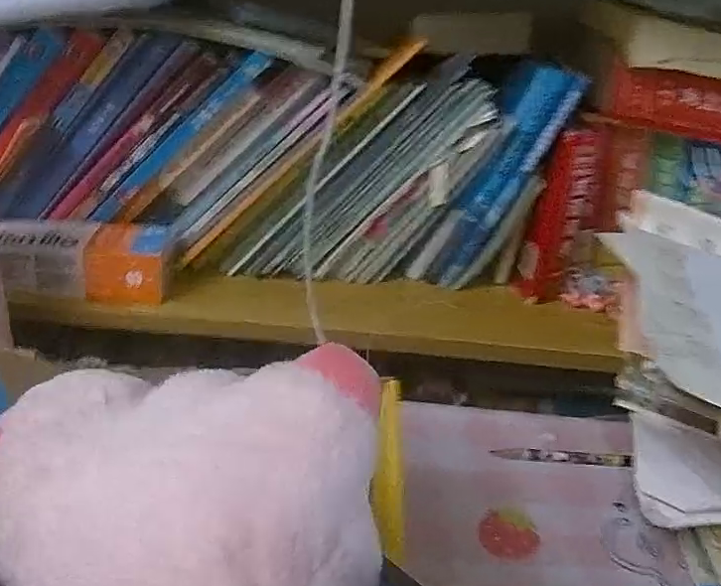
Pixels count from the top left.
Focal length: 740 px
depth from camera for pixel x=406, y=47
From where the picture was taken, pixel x=406, y=47 is about 51.6 centimetres away.

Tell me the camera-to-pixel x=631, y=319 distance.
From where the picture was taken, pixel x=631, y=319 is about 43.3 centimetres away.

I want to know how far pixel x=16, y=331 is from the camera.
Pixel x=16, y=331 is at a depth of 51.2 centimetres.

